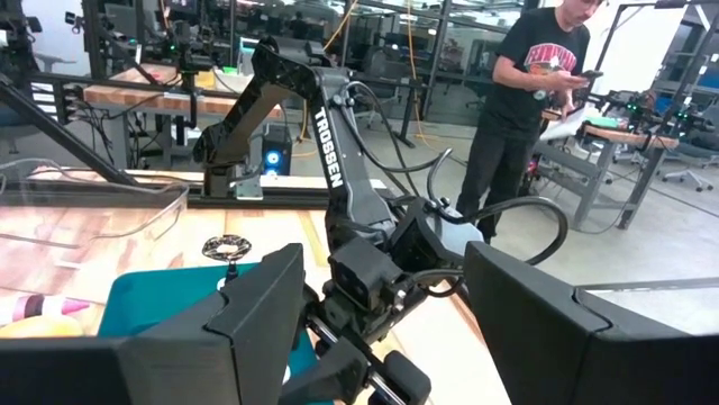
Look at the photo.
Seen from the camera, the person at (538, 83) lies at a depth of 67.9 inches.
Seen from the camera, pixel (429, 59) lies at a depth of 191.1 inches.
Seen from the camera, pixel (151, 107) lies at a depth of 60.5 inches.
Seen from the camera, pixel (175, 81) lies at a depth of 65.8 inches.
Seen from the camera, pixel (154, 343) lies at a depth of 1.5 inches.
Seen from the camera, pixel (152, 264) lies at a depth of 20.6 inches.
